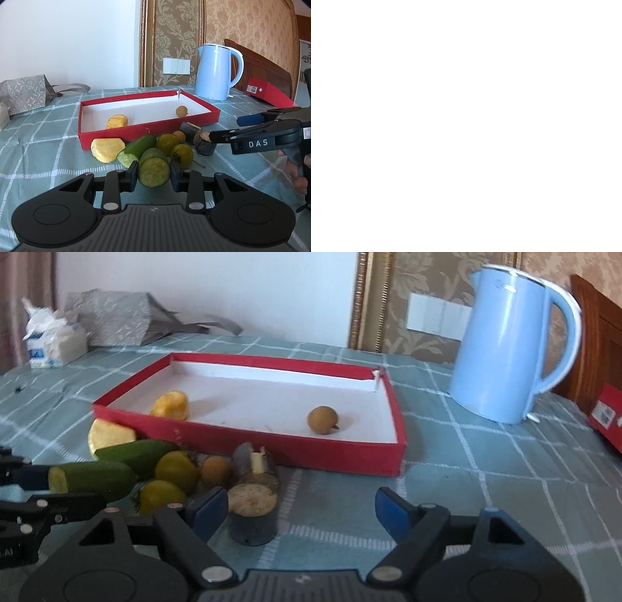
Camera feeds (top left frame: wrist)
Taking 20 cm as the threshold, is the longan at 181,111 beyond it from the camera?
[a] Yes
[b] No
[a] Yes
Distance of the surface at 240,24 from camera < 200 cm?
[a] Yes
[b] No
[a] Yes
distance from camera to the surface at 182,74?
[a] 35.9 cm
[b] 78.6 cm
[b] 78.6 cm
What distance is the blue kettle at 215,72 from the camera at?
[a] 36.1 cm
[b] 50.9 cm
[b] 50.9 cm
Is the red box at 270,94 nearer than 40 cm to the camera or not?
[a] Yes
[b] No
[b] No
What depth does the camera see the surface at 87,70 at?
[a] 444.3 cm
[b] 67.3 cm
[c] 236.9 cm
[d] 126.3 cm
[b] 67.3 cm
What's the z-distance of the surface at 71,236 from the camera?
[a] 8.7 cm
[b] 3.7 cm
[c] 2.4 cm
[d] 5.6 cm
[b] 3.7 cm
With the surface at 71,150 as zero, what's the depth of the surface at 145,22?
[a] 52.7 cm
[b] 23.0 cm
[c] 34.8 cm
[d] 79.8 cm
[c] 34.8 cm
